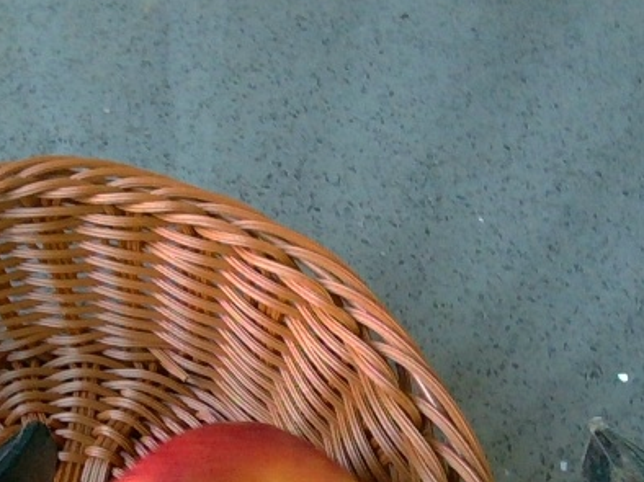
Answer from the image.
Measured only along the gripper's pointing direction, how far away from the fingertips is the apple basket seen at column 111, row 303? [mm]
107 millimetres
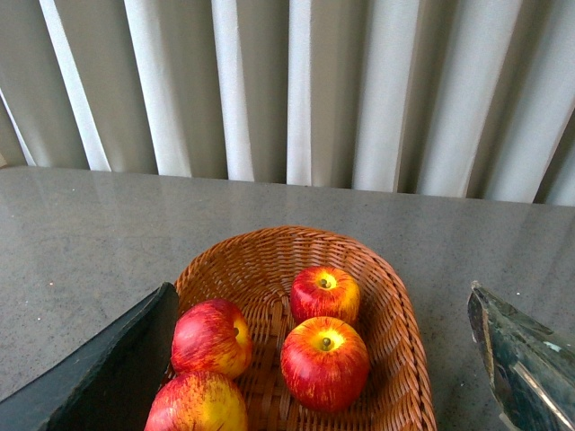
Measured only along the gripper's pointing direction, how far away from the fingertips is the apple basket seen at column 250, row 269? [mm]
271 millimetres
